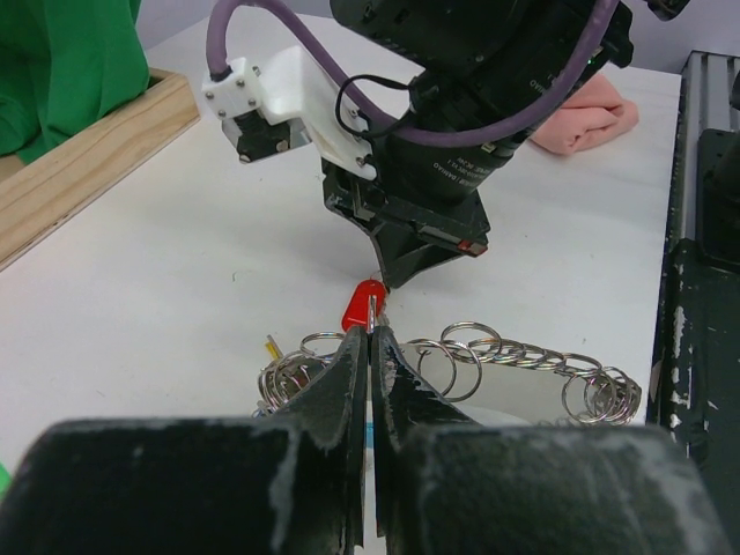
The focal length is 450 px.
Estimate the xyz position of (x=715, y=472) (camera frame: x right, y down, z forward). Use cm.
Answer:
(19.0, 11.0, 25.1)

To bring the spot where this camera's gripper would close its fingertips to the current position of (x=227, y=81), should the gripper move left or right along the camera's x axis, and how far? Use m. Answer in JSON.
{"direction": "left", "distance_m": 0.058}

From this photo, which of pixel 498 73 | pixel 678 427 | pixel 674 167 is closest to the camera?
pixel 498 73

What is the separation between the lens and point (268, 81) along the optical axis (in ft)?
0.660

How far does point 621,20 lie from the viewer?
0.593 ft

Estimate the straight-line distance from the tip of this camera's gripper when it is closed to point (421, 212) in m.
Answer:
0.106

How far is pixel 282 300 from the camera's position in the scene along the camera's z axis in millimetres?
343

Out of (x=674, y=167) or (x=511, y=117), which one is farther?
(x=674, y=167)

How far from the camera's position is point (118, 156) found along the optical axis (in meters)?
0.436

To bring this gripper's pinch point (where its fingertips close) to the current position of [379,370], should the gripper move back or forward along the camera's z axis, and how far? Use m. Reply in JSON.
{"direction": "back", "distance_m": 0.046}

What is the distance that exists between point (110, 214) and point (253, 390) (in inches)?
9.59

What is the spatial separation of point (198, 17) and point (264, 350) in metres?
0.665

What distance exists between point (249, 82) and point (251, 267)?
0.660 ft

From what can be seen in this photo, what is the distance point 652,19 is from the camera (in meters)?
0.583

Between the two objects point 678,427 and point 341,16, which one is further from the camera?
point 678,427

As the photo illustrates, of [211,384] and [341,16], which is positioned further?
[211,384]

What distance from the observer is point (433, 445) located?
33 millimetres

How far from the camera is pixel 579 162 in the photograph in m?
0.444

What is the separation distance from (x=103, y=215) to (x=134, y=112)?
0.108 meters

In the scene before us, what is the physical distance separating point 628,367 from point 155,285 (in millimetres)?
352

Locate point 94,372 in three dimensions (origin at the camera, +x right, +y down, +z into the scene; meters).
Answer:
(-0.194, 0.066, 0.306)

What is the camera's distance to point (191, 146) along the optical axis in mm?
483

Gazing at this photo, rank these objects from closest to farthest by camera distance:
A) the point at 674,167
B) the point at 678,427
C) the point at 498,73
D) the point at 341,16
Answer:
the point at 341,16, the point at 498,73, the point at 678,427, the point at 674,167

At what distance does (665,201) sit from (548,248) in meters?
0.132

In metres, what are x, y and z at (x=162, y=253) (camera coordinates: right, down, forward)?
(-0.181, -0.019, 0.378)

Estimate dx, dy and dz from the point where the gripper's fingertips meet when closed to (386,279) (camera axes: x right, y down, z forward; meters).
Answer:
(0.009, -0.017, 0.176)

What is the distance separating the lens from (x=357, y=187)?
22.3 centimetres
